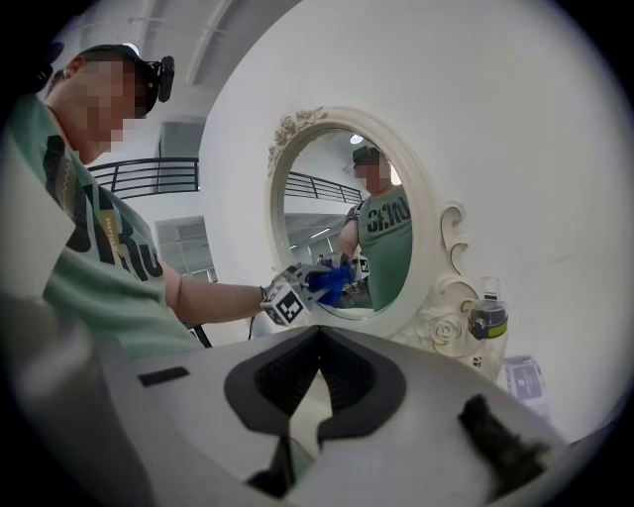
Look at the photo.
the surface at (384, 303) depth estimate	0.349 m.
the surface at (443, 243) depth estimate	0.214 m.
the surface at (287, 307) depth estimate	0.294 m.
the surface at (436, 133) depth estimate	0.176 m.
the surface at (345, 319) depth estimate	0.436 m.
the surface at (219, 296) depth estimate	0.336 m.
